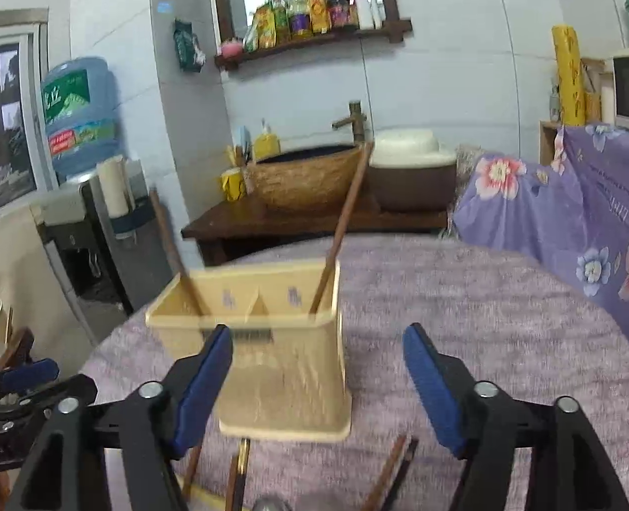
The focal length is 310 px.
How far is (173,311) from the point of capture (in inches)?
9.23

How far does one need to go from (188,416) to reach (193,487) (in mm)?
235

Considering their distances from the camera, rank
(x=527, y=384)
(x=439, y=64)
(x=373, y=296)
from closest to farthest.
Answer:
(x=527, y=384), (x=373, y=296), (x=439, y=64)

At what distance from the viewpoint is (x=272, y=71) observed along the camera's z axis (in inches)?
41.58

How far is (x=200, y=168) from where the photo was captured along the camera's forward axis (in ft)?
3.376

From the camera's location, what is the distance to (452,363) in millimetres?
86

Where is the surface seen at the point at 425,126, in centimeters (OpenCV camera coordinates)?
(41.7, -48.3, 103.1)

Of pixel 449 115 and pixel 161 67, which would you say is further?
pixel 449 115

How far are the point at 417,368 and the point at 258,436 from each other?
232 millimetres

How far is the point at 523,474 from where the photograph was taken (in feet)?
0.536

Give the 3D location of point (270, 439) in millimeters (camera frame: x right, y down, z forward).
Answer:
(-43, 178, 259)

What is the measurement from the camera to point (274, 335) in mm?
188

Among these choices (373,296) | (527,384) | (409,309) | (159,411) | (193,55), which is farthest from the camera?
(193,55)

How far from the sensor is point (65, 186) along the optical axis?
0.745m

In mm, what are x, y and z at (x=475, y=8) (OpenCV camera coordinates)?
(601, -920, 747)

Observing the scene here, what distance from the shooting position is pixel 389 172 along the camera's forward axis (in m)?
0.678

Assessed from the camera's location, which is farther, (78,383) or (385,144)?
(385,144)

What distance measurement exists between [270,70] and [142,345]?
42.85 inches

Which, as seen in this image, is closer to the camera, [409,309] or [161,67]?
[409,309]

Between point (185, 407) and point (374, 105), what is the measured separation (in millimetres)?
1170

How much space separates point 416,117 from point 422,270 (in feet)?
2.597

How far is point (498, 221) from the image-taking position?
63.0cm

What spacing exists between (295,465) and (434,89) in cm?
117.4
